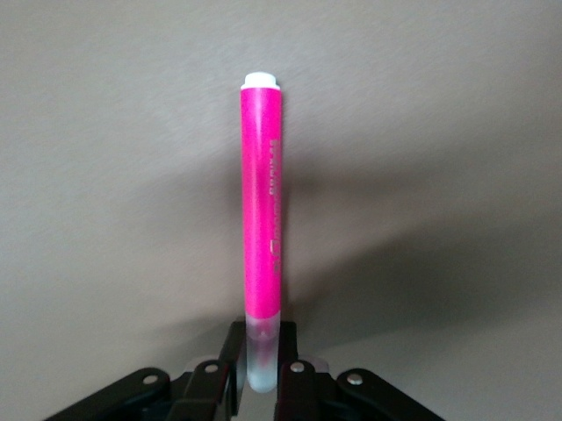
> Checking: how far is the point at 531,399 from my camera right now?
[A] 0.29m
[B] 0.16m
[B] 0.16m
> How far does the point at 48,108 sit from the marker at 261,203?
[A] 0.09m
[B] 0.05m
[A] 0.09m
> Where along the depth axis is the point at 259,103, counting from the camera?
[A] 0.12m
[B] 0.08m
[A] 0.12m
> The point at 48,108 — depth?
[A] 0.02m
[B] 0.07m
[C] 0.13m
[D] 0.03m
[C] 0.13m
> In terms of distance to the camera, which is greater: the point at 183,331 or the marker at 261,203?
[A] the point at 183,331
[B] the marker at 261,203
[A] the point at 183,331
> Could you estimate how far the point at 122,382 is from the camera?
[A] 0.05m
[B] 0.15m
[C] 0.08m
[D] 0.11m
[D] 0.11m
